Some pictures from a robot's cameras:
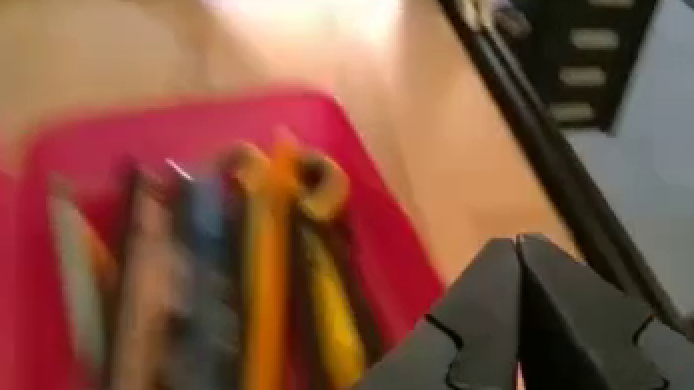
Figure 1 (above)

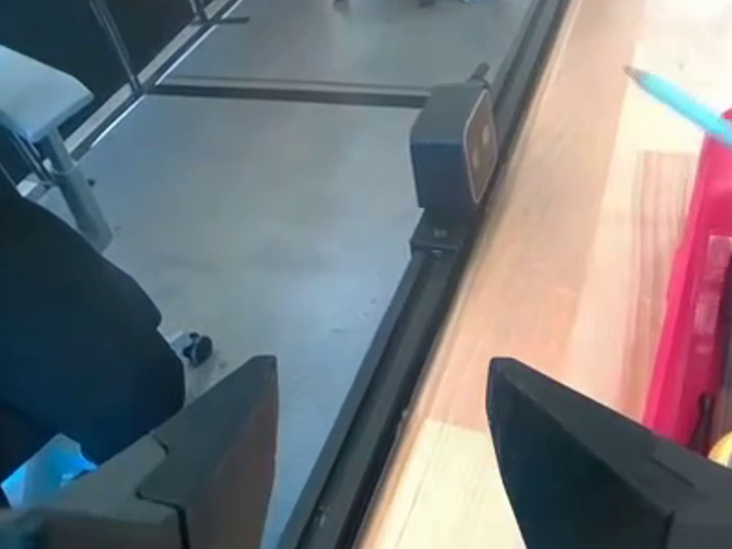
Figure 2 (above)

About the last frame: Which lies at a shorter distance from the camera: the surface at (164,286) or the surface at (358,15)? The surface at (164,286).
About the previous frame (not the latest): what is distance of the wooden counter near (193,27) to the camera About 0.443 metres.
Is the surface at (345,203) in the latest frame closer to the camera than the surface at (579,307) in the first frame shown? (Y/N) N.
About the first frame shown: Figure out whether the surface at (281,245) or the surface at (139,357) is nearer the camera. The surface at (139,357).
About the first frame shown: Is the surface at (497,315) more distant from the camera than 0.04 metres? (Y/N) Y.
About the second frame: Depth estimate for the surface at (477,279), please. About 0.280 metres.
